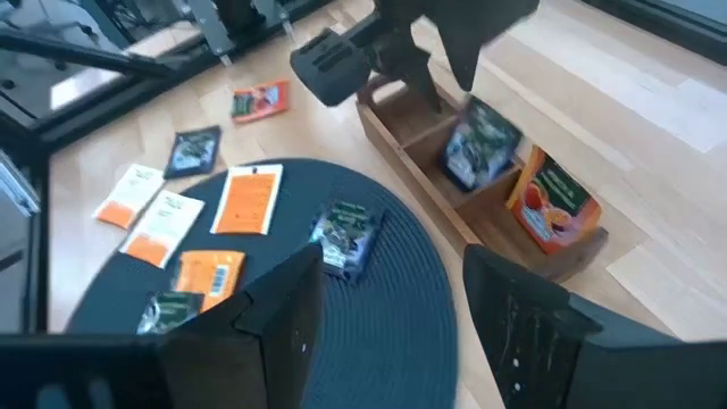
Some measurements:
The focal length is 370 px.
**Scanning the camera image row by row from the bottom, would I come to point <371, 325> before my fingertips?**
yes

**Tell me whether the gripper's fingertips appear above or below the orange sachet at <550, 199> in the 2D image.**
below

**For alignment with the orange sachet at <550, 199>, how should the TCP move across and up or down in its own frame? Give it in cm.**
right: 12.7cm / down: 3.5cm

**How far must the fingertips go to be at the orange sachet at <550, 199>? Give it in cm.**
20.5cm

